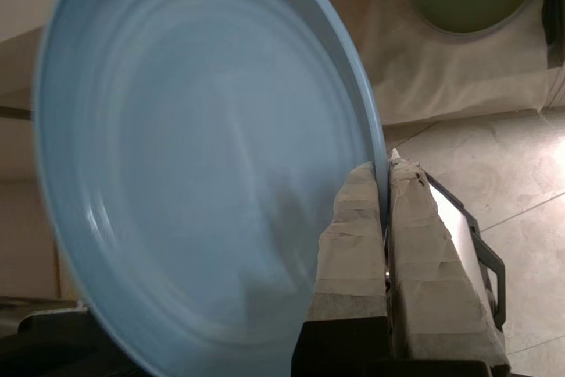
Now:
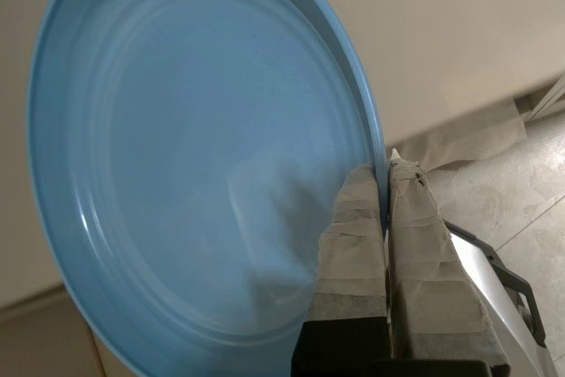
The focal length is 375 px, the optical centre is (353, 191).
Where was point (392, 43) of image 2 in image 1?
out of view
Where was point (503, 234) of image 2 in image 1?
[490, 217]
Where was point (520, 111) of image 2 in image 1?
[549, 64]
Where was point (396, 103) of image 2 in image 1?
out of view
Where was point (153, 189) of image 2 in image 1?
out of view
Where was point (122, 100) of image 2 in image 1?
out of view
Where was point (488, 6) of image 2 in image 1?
out of view
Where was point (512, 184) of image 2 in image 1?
[514, 169]
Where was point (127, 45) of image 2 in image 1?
out of view
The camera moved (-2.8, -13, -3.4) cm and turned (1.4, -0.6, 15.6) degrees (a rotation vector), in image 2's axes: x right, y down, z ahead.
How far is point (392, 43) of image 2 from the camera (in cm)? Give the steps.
Same point in image 1: out of view, so can't triangulate
Depth ≈ 21.7 cm
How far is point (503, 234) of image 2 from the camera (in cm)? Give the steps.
Same point in image 1: (490, 217)
Lens distortion: small
With the camera's turn undone = (490, 217) rotated by (-1.4, 0.6, -15.6) degrees = (498, 188)
Parallax in y = 188 - 234 = -46 px
Pixels from centre = 188 - 191 = -3 px
Depth = (focal length · move down - pixels from centre · move ahead) / parallax = (375 · (-13) - (-3) · (-3.4)) / (-46) = (-4875 - 10.2) / (-46) = -4885.2 / (-46) = 106.2 cm
